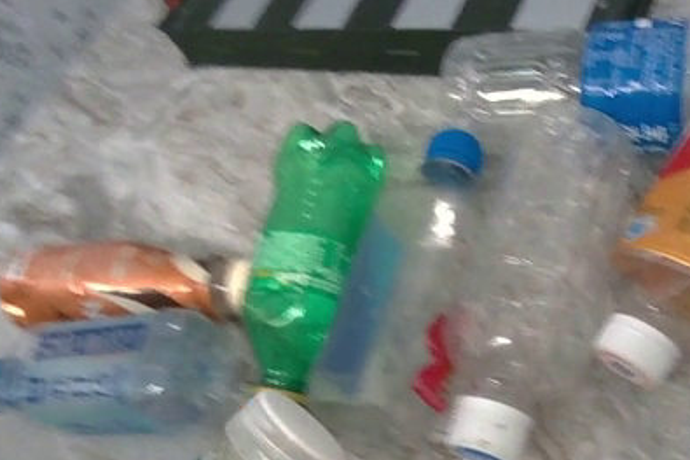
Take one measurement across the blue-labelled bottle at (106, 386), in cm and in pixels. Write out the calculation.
Actual span ≈ 5.9 cm
Endpoints: (99, 318), (111, 431)
Span in pixels = √((111 − 99)² + (431 − 318)²) = 114 px
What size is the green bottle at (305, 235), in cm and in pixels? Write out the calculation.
Actual span ≈ 13.4 cm
Endpoints: (258, 365), (347, 122)
Span in pixels = √((347 − 258)² + (365 − 122)²) = 259 px
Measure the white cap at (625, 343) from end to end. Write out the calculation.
Actual span ≈ 3.0 cm
Endpoints: (601, 329), (669, 371)
Span in pixels = √((669 − 601)² + (371 − 329)²) = 80 px
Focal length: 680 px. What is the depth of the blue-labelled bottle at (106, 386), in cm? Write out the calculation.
Distance from the camera = focal length × actual span ÷ span in pixels = 680 × 5.9 ÷ 114 = 35.2 cm
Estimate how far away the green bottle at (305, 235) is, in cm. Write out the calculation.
Distance from the camera = focal length × actual span ÷ span in pixels = 680 × 13.4 ÷ 259 = 35.2 cm
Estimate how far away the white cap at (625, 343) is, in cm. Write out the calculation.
Distance from the camera = focal length × actual span ÷ span in pixels = 680 × 3.0 ÷ 80 = 25.5 cm
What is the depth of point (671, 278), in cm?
26.4
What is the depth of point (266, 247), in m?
0.34
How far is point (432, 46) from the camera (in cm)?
41.5
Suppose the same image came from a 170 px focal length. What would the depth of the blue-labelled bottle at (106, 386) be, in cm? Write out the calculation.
Distance from the camera = focal length × actual span ÷ span in pixels = 170 × 5.9 ÷ 114 = 8.8 cm
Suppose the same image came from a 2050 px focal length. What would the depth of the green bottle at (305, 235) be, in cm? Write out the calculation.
Distance from the camera = focal length × actual span ÷ span in pixels = 2050 × 13.4 ÷ 259 = 106.1 cm
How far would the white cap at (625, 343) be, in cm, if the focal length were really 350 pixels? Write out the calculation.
Distance from the camera = focal length × actual span ÷ span in pixels = 350 × 3.0 ÷ 80 = 13.1 cm
